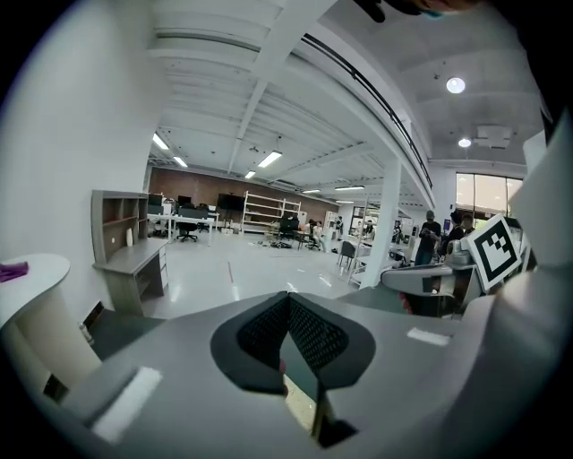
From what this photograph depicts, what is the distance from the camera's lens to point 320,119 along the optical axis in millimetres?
1829

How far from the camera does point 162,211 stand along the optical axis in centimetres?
286.0

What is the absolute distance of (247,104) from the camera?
1.625m

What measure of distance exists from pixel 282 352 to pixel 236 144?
358.6 centimetres

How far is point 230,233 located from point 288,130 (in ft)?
15.595

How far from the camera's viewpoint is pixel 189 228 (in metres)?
3.647

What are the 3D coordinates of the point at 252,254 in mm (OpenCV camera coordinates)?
(-982, 772, 3798)

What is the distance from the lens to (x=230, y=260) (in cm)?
307.4

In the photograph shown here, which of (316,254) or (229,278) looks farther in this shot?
(316,254)

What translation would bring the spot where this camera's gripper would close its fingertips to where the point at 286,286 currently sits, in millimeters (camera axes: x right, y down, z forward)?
(8, 1057, 2313)

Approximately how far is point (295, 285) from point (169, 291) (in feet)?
6.912

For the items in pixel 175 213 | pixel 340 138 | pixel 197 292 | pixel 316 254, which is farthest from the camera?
pixel 316 254

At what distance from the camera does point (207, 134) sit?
2.596m

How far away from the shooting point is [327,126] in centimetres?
197.8

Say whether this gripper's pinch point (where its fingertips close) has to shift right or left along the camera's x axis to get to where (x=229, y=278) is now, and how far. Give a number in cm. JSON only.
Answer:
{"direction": "left", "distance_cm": 104.7}

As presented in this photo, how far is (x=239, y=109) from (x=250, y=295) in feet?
9.908

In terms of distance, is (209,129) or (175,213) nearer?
(209,129)

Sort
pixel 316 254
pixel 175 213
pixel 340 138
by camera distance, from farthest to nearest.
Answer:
1. pixel 316 254
2. pixel 175 213
3. pixel 340 138

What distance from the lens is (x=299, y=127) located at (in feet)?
7.087

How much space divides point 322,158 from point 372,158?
1198 millimetres

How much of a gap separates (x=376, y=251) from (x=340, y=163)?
2509mm

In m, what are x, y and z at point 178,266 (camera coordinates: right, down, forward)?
(-2.093, 0.767, 2.180)

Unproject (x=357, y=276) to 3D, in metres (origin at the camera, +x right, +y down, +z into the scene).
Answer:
(1.701, 1.170, 2.897)

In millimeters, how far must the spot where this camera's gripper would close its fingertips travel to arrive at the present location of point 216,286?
2349

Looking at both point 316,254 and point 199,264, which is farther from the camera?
point 316,254

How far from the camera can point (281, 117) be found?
1930mm

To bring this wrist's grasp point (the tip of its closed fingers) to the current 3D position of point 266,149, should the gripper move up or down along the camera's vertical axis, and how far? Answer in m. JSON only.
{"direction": "up", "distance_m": 2.106}
